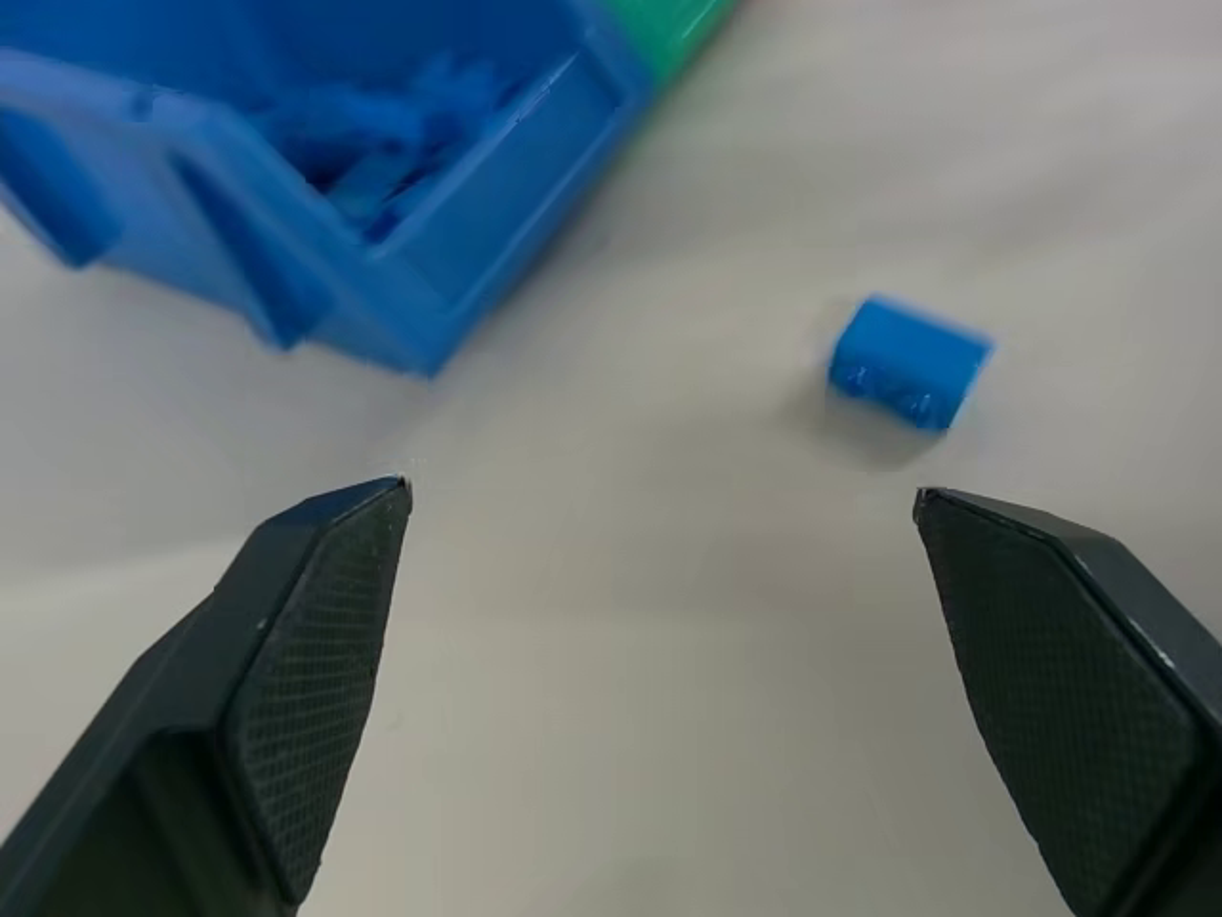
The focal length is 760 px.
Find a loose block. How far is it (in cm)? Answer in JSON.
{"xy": [911, 360], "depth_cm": 17.7}
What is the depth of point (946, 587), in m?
0.095
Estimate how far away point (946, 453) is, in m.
0.177
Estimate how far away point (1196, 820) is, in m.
0.057
